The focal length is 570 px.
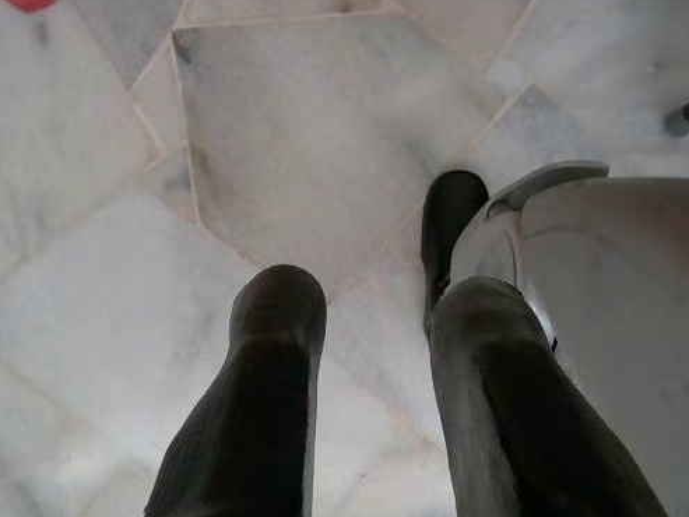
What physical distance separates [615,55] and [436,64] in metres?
0.18

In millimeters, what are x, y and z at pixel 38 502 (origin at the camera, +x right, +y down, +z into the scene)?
(-389, 310, 698)

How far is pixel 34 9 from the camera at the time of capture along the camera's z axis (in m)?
0.61

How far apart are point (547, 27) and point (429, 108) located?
5.45 inches

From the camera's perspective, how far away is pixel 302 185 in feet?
2.06

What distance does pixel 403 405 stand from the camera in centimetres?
65.7

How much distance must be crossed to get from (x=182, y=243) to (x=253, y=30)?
0.24 m

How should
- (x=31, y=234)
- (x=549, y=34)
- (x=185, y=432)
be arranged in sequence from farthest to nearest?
(x=31, y=234) > (x=549, y=34) > (x=185, y=432)

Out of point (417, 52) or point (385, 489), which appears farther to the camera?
point (385, 489)

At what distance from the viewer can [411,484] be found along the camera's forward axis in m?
0.67

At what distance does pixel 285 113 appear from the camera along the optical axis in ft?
2.02

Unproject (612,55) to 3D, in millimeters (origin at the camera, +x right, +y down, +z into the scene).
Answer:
(270, -204, 577)

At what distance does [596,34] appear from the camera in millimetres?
575

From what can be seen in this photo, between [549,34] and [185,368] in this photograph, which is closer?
[549,34]

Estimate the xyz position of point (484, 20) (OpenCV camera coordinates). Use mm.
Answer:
(142, -242, 583)

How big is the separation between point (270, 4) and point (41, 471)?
2.037ft

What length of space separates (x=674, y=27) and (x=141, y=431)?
0.73m

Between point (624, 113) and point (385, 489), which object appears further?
point (385, 489)

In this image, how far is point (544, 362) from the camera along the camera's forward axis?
73 mm

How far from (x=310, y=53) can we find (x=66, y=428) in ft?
1.74

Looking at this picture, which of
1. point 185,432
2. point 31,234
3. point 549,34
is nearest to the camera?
point 185,432

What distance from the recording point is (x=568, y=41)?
0.58m

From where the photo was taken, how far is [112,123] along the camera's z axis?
2.064ft
